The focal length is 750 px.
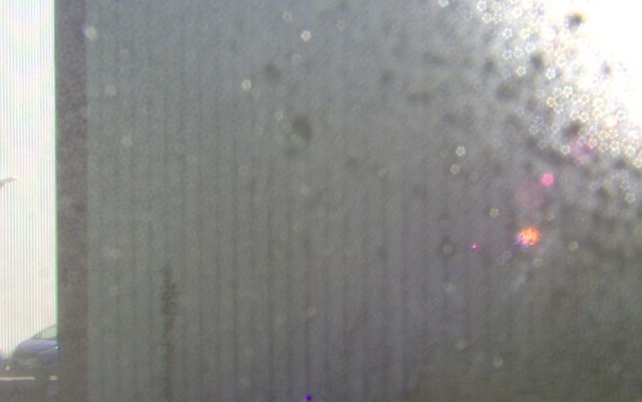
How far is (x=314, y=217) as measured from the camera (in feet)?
22.7

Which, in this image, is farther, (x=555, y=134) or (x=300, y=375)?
(x=300, y=375)

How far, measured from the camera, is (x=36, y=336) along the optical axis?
75.4 ft

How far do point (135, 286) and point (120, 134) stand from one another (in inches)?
57.9

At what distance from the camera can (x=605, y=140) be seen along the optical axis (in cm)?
612

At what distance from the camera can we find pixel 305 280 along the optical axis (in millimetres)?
6873

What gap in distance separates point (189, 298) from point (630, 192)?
13.5 ft

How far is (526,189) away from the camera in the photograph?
6.27 metres

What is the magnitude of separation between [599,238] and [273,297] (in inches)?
117

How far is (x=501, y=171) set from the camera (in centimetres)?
638

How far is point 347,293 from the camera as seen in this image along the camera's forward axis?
22.1 ft

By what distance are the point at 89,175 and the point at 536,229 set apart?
4.43m

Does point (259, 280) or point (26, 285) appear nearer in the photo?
point (259, 280)

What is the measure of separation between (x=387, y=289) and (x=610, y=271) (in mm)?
1920

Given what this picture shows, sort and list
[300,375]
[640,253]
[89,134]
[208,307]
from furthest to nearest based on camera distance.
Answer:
[89,134], [208,307], [300,375], [640,253]

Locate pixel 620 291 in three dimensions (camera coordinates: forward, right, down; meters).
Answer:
(5.89, 2.45, 0.70)

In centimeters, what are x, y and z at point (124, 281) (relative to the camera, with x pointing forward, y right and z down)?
(752, -192, 78)

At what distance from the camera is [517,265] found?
20.4 feet

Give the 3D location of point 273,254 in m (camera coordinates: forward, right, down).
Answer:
(7.05, -0.44, 0.48)

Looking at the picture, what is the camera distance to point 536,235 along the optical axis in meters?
6.23

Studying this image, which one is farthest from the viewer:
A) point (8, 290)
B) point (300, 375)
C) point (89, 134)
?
point (8, 290)

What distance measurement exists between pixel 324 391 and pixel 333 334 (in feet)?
1.67

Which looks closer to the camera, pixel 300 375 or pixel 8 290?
pixel 300 375
